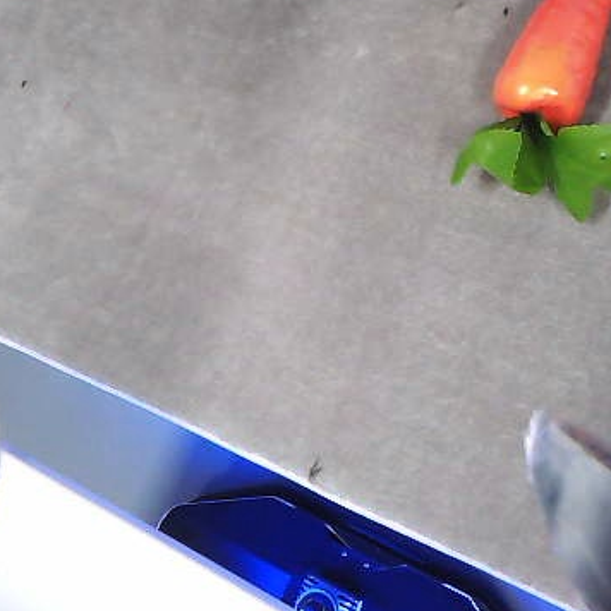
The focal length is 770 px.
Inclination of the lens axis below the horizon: 65 deg
